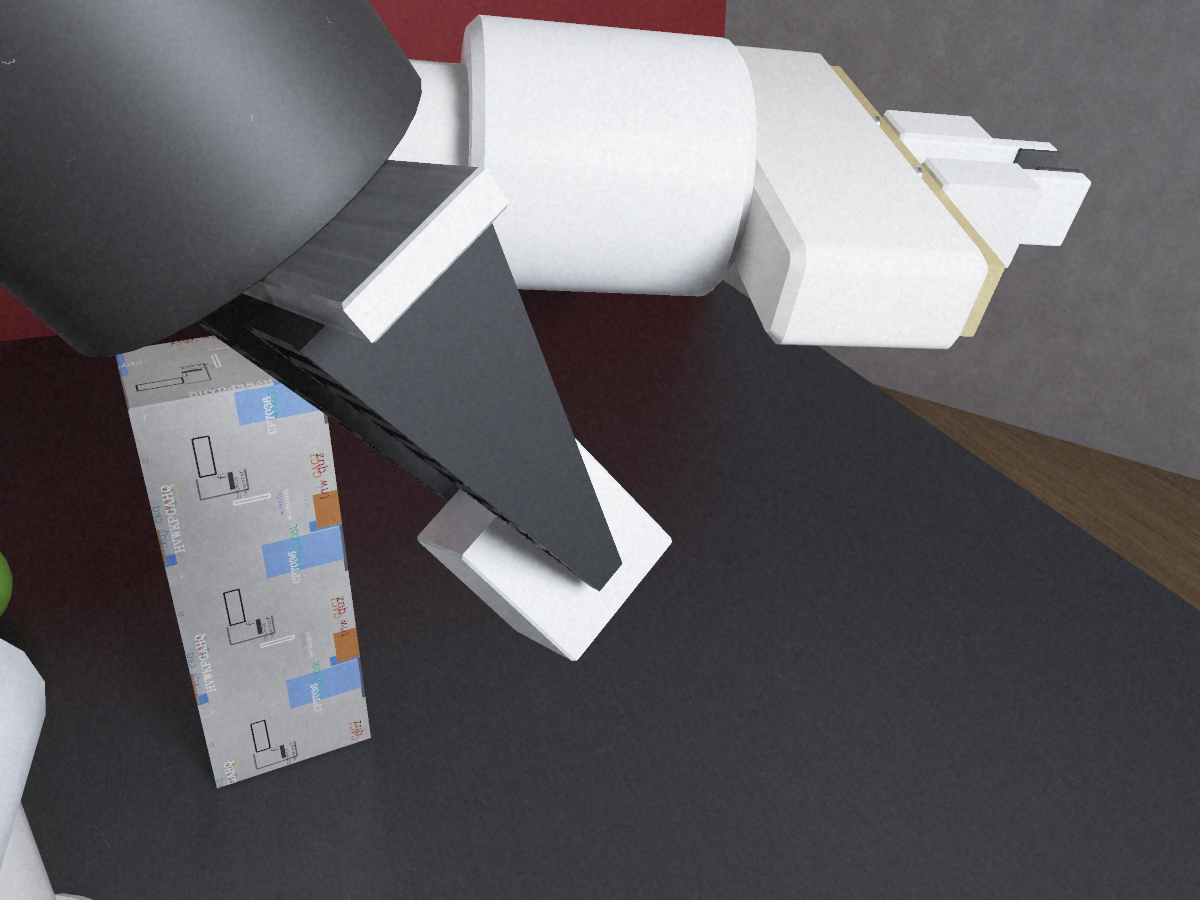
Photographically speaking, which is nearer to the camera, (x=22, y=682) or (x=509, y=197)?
(x=509, y=197)

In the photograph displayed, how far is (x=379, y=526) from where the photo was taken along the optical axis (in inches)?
26.60

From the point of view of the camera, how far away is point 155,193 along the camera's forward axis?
0.12 m

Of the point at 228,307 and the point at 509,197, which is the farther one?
the point at 509,197

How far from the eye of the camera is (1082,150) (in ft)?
7.22

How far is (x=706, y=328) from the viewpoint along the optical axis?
1003mm

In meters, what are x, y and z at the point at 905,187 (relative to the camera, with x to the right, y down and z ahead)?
(0.082, -0.070, 0.272)

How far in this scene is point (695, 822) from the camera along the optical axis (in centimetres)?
45.5

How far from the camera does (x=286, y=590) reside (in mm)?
445

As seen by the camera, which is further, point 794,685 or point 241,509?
point 794,685

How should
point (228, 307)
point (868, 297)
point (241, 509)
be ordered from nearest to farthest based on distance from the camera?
point (228, 307) < point (868, 297) < point (241, 509)

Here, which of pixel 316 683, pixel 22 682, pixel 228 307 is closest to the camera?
pixel 228 307

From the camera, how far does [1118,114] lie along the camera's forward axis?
2130mm

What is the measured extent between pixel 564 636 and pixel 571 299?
2.981 feet

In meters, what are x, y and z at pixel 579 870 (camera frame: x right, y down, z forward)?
(-0.009, 0.179, 0.432)

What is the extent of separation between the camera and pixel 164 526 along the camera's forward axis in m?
0.41

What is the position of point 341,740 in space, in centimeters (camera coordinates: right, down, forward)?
(-12.5, 14.1, 49.3)

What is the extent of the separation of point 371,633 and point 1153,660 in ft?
1.42

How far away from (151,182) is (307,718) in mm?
404

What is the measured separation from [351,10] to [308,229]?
30 millimetres

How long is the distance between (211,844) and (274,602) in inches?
4.30

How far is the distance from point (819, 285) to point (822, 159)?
0.05 m

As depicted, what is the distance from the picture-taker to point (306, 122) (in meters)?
0.12
